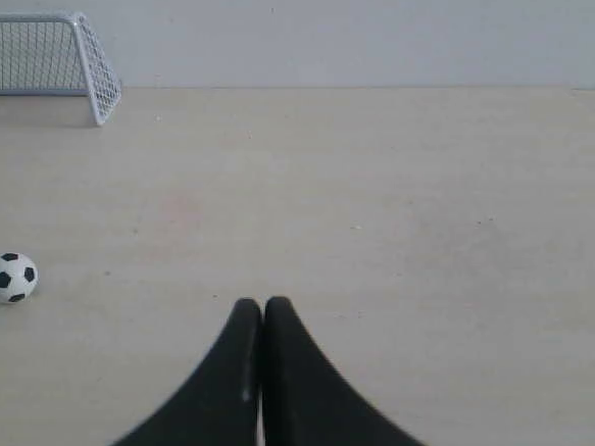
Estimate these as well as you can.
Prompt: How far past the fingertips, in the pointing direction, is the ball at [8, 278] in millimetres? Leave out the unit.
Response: 203

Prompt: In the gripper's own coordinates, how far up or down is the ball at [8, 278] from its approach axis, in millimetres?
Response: 97 down

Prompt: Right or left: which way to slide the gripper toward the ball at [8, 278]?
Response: left

